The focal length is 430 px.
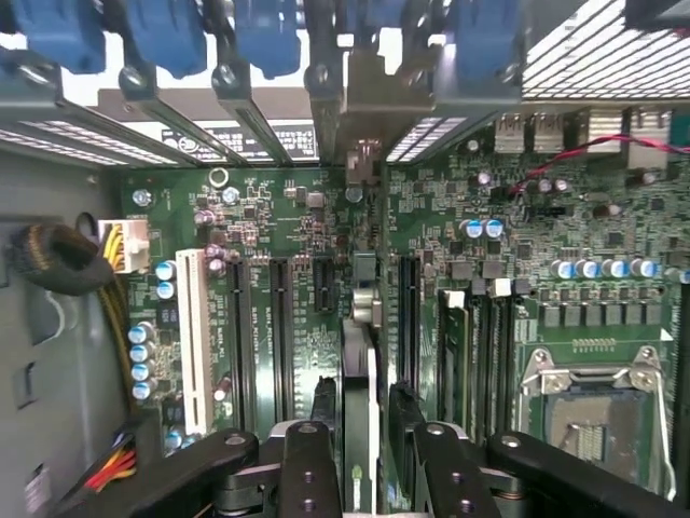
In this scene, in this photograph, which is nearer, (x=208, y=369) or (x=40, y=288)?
(x=40, y=288)

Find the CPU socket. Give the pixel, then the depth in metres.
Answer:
(594, 416), 0.215 metres

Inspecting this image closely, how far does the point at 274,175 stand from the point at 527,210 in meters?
0.123

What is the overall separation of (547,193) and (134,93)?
7.11 inches

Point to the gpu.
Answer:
(361, 346)

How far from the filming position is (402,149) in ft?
0.516

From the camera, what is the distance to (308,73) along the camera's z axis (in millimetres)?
92

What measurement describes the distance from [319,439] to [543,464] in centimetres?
5.0

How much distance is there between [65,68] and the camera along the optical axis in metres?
0.086

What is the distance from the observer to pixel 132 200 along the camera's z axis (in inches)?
7.89

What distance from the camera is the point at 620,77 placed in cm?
14.0

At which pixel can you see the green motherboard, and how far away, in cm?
(281,215), 20.3 cm

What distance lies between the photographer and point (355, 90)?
0.302ft

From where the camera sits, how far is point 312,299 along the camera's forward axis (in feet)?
0.680

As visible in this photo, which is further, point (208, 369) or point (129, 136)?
point (208, 369)

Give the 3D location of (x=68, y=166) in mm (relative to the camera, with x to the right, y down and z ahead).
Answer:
(-112, -39, 170)

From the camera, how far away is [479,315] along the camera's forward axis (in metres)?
0.207

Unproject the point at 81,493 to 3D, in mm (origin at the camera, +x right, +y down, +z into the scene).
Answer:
(-101, 88, 161)

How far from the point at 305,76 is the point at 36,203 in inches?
4.78
